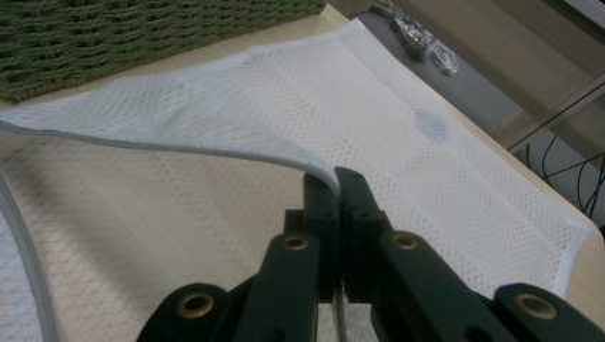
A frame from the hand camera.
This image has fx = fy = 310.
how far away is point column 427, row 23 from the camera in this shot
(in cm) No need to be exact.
153 centimetres.
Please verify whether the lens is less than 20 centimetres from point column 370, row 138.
No.
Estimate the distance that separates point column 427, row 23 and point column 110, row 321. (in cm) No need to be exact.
175 centimetres.
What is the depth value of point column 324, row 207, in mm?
84 millimetres.
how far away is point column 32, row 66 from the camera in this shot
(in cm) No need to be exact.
20 centimetres.
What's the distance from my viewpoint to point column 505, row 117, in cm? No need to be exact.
219 centimetres.
